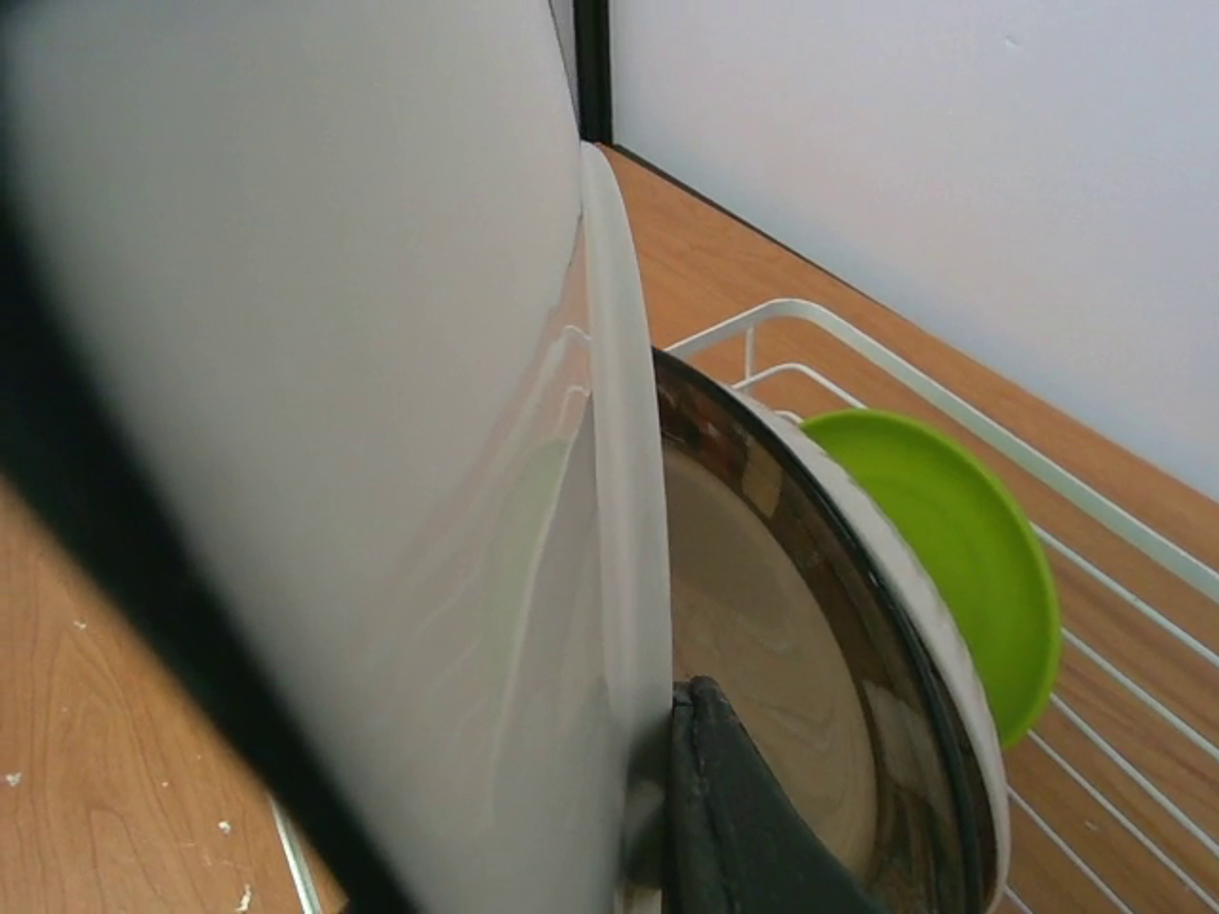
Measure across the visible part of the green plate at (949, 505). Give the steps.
Actual span ~ 11.5 cm
Opposite edges: (875, 411), (1051, 688)
Apparent span = sqrt((1051 - 875)**2 + (688 - 411)**2) = 328 px
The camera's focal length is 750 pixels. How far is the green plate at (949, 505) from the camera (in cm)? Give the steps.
Distance = focal length * actual span / apparent span = 750 * 11.5 / 328 = 26.3 cm
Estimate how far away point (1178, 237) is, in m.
0.403
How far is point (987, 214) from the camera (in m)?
0.493
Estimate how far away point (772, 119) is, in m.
0.625
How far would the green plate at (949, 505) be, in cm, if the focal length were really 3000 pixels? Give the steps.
Distance = focal length * actual span / apparent span = 3000 * 11.5 / 328 = 105.2 cm
